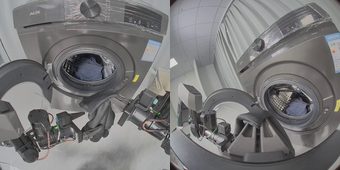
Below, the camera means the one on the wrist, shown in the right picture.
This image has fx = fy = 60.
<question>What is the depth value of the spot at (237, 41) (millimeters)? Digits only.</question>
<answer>1046</answer>
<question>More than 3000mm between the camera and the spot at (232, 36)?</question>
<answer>No</answer>
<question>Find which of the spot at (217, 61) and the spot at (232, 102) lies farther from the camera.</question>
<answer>spot at (217, 61)</answer>
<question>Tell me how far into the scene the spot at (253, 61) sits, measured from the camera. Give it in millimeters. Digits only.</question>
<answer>281</answer>
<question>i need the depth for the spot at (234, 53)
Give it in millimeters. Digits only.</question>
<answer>1262</answer>
